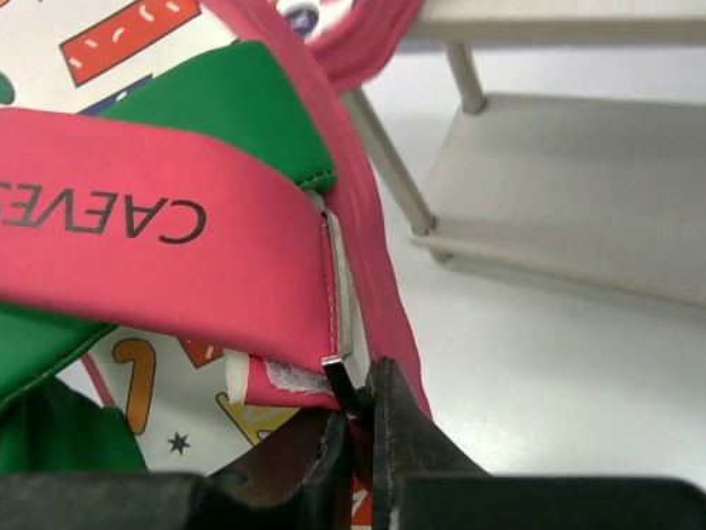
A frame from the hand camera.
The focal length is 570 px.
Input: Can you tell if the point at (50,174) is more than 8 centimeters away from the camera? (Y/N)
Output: Y.
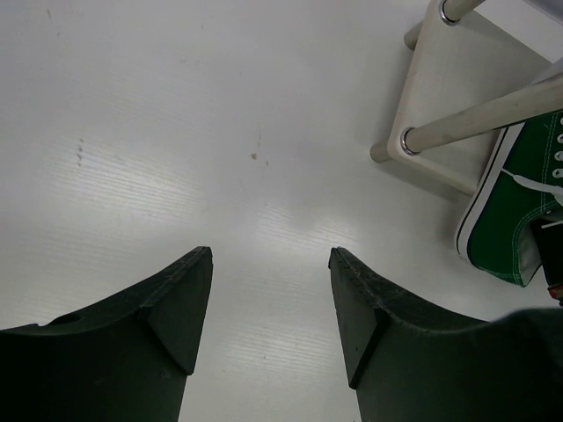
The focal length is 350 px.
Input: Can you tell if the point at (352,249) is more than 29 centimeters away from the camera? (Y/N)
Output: Y.
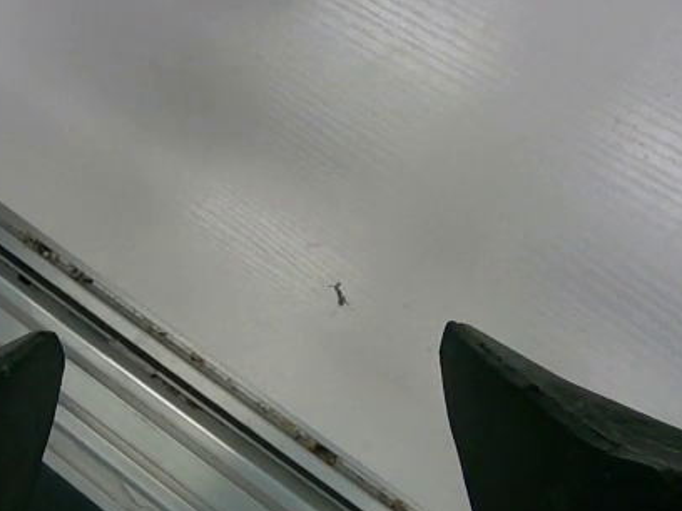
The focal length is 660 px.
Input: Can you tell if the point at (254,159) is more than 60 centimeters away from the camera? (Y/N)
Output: N.
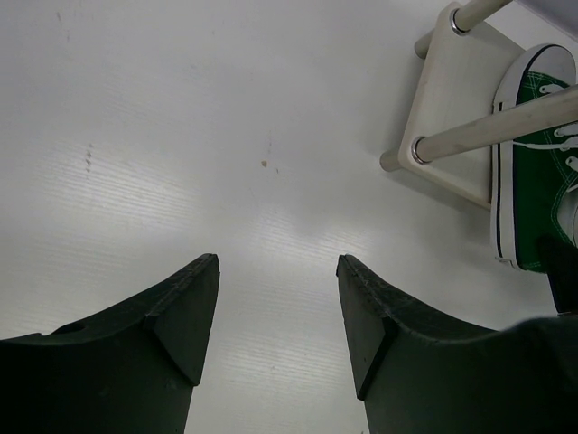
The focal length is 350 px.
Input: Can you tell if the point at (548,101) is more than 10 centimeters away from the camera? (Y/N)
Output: Y.
